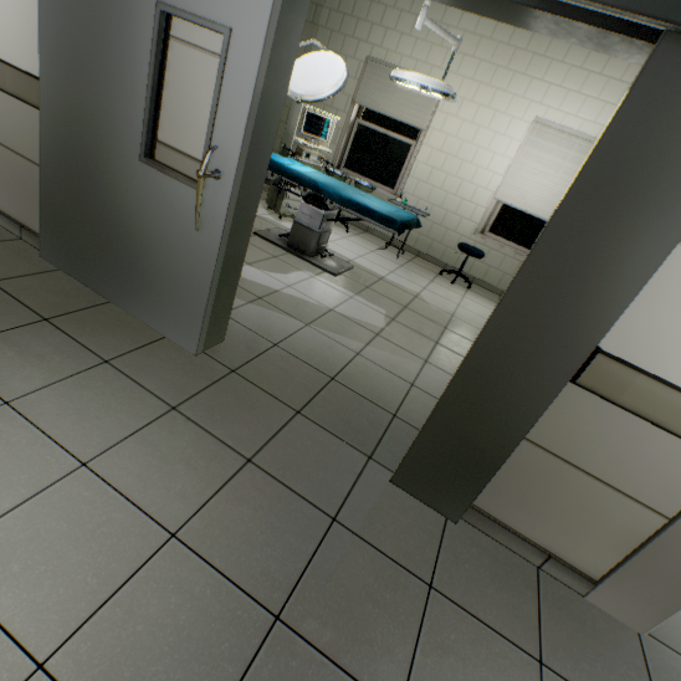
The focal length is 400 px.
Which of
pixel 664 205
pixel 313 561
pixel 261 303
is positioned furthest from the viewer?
pixel 261 303

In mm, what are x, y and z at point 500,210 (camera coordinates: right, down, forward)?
(2479, -2024, 6195)

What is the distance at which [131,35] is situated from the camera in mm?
1941

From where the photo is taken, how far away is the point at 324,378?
2.82 m

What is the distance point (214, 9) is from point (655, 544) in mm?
3079

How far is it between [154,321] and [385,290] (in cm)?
290

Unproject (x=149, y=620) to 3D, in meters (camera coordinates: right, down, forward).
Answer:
(-0.63, 0.92, 1.31)

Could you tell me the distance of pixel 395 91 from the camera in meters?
6.06

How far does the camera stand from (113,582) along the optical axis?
1.36 metres

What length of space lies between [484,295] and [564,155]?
7.07 ft

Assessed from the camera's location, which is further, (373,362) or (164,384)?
(373,362)

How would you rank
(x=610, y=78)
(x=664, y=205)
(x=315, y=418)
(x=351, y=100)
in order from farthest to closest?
(x=351, y=100), (x=610, y=78), (x=315, y=418), (x=664, y=205)

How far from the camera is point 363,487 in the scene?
2.11m

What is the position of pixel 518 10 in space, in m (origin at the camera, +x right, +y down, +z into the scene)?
(0.64, -1.18, 1.41)

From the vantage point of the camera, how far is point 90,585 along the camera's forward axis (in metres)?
1.33

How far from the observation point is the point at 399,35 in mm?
5830

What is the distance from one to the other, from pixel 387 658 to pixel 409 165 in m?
6.36

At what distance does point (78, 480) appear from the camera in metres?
1.61

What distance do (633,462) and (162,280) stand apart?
2600 mm

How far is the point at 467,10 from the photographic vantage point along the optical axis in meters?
1.60

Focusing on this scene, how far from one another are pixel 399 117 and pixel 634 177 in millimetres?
5620

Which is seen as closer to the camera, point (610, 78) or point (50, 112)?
point (50, 112)

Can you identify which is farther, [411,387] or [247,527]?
[411,387]
